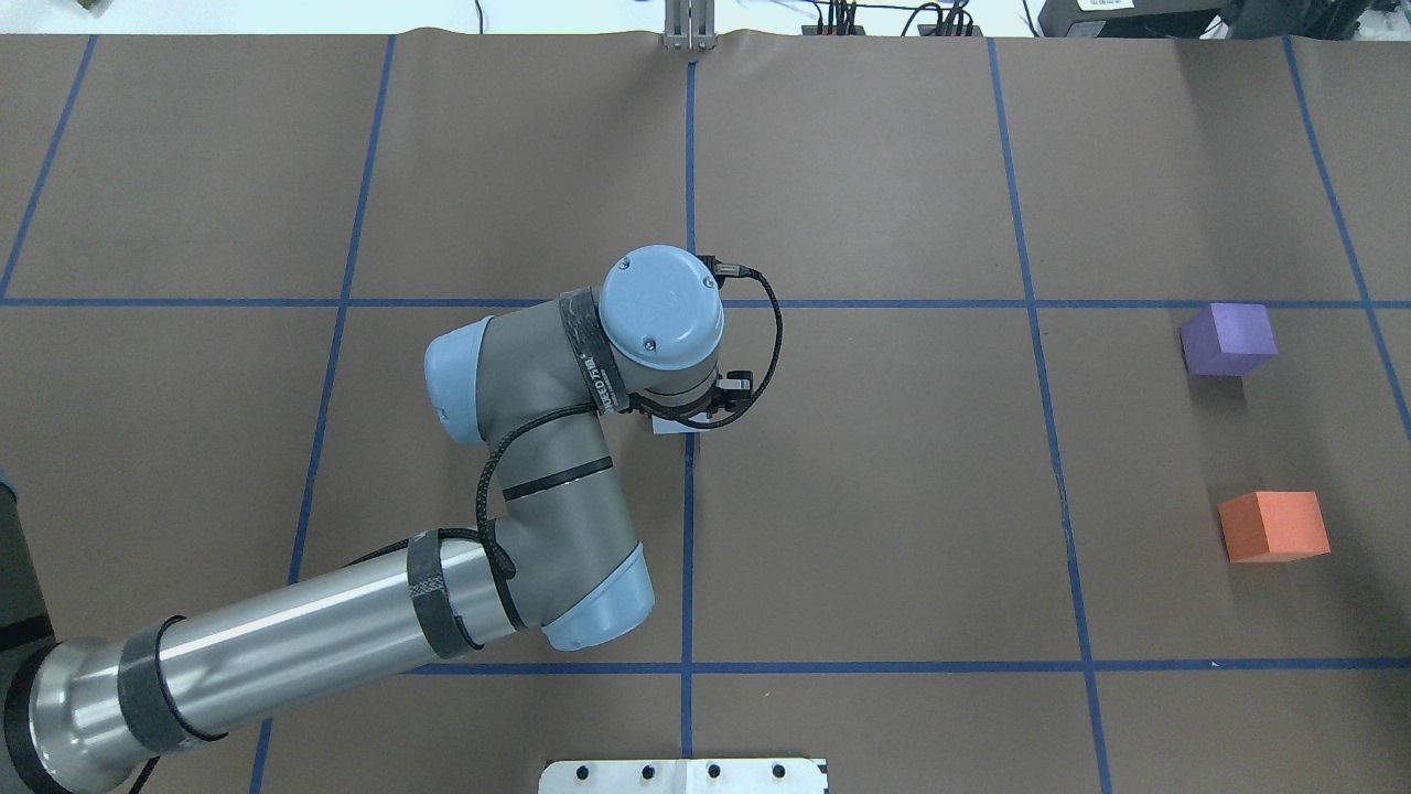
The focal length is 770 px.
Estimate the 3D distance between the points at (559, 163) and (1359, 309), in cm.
97.2
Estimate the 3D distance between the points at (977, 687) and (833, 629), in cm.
14.8
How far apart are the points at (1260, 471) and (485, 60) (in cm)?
105.4
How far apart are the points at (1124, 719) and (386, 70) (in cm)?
114.5
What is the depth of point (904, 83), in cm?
102.1
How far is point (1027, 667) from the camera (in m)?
0.761
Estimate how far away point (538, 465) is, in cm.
48.2
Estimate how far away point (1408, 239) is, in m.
0.939
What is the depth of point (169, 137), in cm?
97.3
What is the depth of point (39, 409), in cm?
83.4
